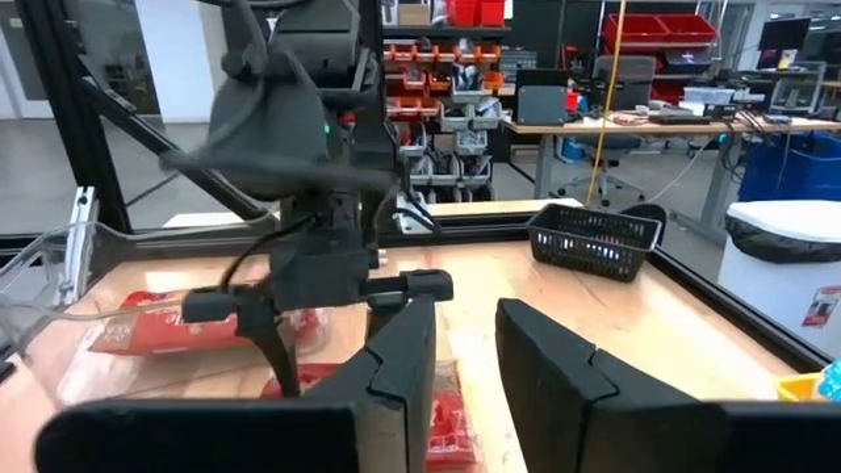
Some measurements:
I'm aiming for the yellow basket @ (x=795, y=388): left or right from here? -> Right.
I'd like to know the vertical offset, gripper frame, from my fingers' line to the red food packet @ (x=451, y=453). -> 17.4 cm down.
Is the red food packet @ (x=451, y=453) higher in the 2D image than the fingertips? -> No.
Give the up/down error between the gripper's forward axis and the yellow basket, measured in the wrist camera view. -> 13.8 cm down.
